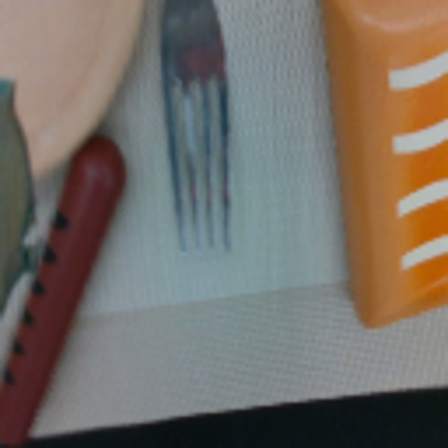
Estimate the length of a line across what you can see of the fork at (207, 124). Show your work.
Physical span ≈ 2.3 cm
Edge pixels: (171, 126), (227, 124)
Span in the image = √((227 - 171)² + (126 - 124)²) = 56 px
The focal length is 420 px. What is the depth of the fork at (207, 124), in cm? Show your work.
Distance from the camera = focal length × physical span / span in the image = 420 × 2.3 / 56 = 17.2 cm
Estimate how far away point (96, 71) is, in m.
0.155
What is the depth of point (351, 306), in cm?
19.6
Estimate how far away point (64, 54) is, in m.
0.160
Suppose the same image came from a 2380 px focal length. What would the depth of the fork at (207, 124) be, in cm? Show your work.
Distance from the camera = focal length × physical span / span in the image = 2380 × 2.3 / 56 = 97.8 cm
